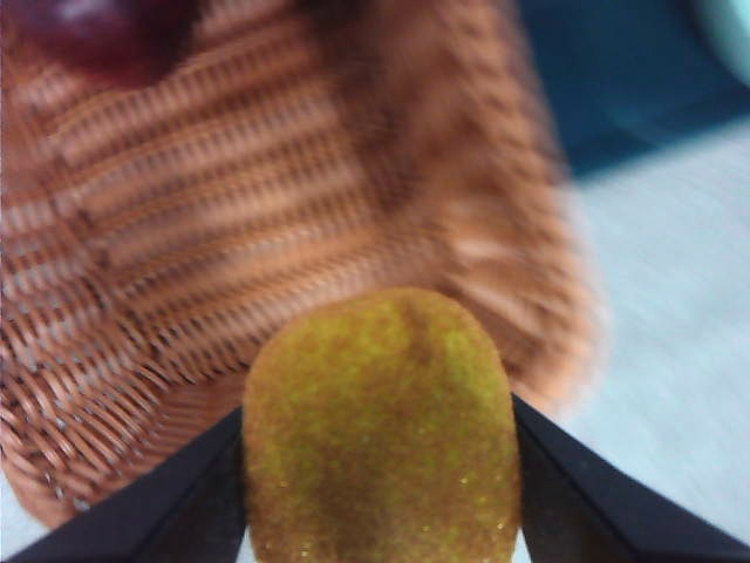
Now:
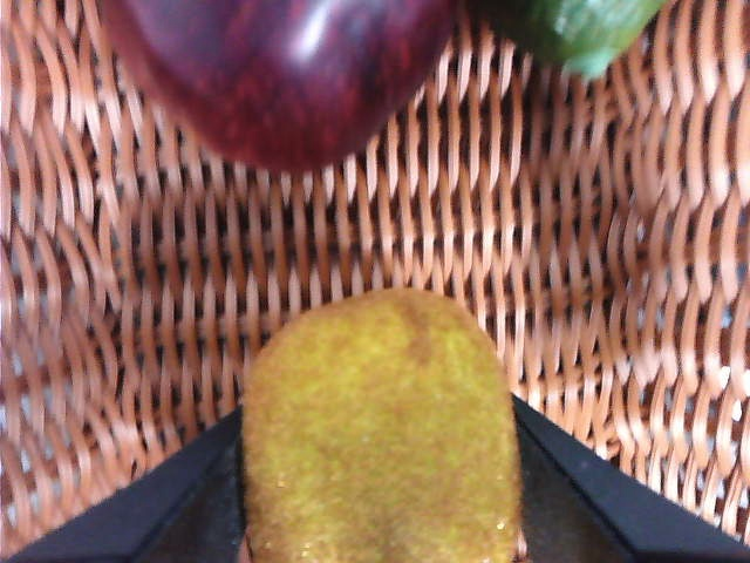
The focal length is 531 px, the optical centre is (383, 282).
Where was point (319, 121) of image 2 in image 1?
[136, 46]
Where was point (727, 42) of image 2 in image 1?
out of view
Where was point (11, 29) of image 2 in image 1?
out of view
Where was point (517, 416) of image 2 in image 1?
on the gripper
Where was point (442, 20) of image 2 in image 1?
out of view
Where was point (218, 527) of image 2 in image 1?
on the gripper
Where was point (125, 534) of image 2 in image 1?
on the gripper
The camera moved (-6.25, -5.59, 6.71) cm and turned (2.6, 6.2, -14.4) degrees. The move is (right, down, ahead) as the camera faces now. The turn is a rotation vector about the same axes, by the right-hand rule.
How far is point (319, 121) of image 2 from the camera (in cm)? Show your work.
Same point in image 1: (136, 46)
Lens distortion: small
With the camera's turn undone = (136, 46) rotated by (-2.6, -6.2, 14.4) degrees = (137, 0)
Parallax in x = 137 - 319 = -182 px
Pixels from centre = 137 - 383 = -246 px
Depth = (focal length · move right - pixels from centre · move ahead) / parallax = (531 · (-6.25) - (-246) · 6.71) / (-182) = (-3318.75 - (-1650.66)) / (-182) = -1668.09 / (-182) = 9.2 cm
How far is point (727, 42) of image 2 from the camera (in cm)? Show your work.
Same point in image 1: out of view, so can't triangulate
Estimated depth ≈ 10.6 cm
